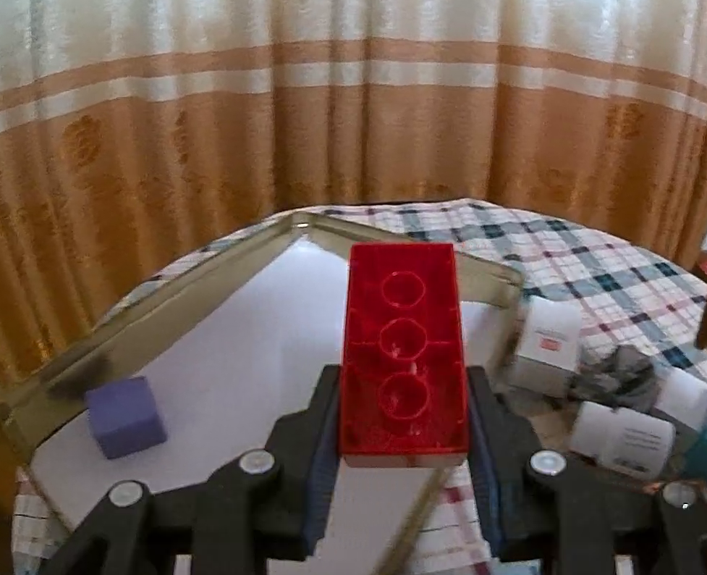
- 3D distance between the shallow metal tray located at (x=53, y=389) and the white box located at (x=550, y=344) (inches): 12
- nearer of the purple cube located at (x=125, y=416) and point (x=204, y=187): purple cube located at (x=125, y=416)
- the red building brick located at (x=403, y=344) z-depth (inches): 5
